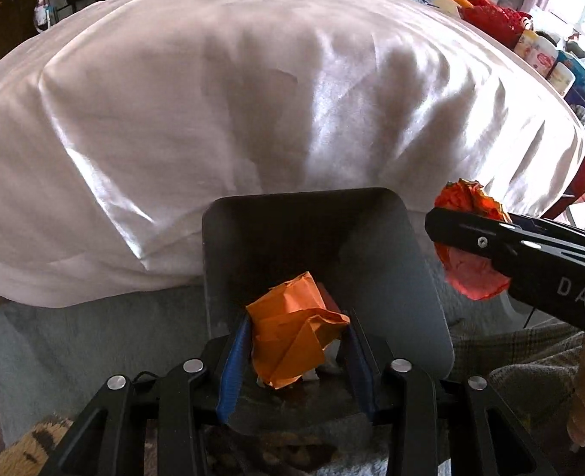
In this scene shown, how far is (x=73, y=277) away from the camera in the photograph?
22.6 cm

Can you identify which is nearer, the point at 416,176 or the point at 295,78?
the point at 295,78

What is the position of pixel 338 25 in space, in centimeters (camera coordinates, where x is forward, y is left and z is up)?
(10.6, -2.4, 11.5)

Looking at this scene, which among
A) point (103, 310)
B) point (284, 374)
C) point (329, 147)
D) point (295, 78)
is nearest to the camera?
point (284, 374)

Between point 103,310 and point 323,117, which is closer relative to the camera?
point 323,117

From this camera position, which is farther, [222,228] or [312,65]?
[222,228]

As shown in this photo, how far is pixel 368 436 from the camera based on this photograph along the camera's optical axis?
1.047 feet

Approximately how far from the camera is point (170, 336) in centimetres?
36.1

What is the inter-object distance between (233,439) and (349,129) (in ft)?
1.283

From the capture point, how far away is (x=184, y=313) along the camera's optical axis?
381 mm

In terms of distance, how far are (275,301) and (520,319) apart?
66.5cm

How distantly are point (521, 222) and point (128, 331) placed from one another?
1.610 feet

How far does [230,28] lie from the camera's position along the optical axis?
97 millimetres

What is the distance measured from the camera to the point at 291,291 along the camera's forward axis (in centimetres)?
10.9

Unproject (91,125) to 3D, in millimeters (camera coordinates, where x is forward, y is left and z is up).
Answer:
(113, 120, 69)

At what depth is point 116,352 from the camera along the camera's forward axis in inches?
13.00

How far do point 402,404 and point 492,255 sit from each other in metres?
0.076

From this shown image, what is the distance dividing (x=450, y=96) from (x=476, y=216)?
0.099 meters

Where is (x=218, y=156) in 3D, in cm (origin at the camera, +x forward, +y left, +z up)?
(17.2, 5.1, 5.7)

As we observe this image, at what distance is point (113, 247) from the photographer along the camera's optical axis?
0.662 ft

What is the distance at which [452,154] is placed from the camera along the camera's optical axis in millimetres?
189

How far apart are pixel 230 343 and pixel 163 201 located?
14.9 centimetres

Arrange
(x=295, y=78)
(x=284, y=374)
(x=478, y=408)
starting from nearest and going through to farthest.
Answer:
(x=478, y=408) → (x=284, y=374) → (x=295, y=78)
